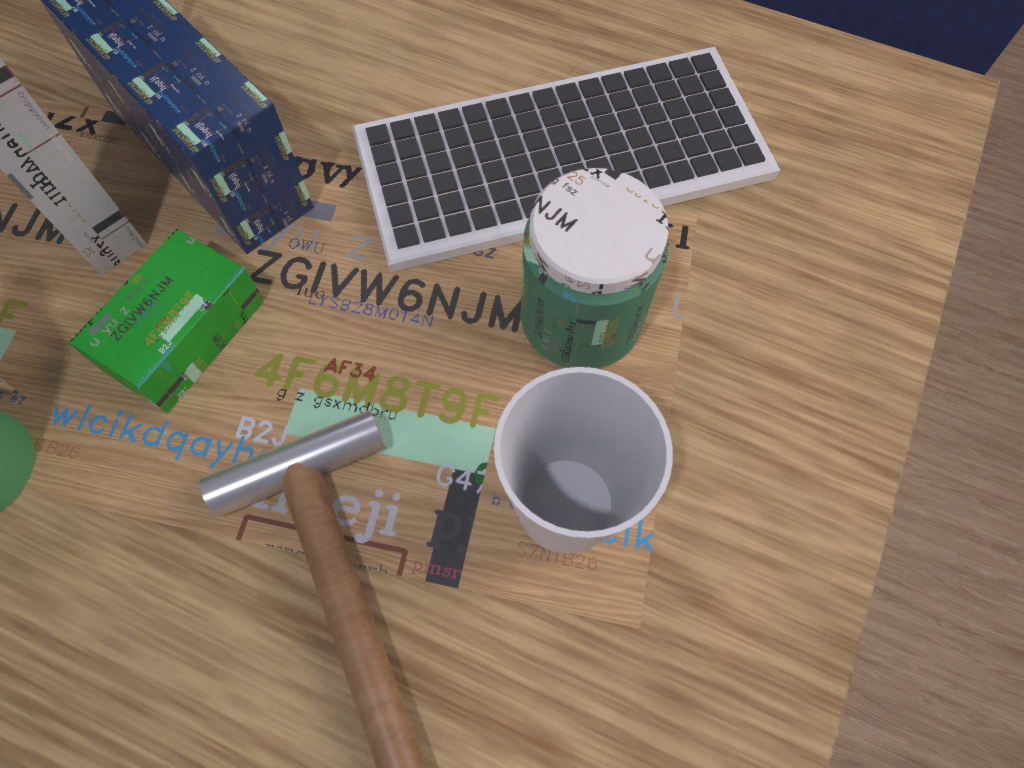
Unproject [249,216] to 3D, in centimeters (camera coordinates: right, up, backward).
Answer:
(-18.2, 11.6, -51.9)

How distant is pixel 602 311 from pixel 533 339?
8.2cm

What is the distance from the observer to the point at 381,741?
15.69 inches

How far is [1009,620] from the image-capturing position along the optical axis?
4.459 feet

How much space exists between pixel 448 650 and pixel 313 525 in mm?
108

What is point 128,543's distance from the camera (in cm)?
46.5

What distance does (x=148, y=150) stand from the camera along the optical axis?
1.910 feet

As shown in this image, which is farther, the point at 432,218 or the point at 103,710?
the point at 432,218

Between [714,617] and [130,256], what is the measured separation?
47.1 centimetres

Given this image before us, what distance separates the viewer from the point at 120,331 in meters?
0.471

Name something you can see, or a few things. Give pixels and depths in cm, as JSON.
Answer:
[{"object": "hammer", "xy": [330, 567], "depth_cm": 43.4}, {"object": "box", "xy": [170, 320], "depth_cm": 47.4}]

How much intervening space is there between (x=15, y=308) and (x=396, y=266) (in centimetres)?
26.9

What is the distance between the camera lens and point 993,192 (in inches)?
68.14

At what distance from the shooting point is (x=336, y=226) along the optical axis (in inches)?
21.88

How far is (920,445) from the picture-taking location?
1489 millimetres

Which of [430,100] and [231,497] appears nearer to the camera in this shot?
[231,497]

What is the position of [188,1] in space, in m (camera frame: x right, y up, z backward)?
(-0.279, 0.330, -0.647)

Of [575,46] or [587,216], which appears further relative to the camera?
[575,46]
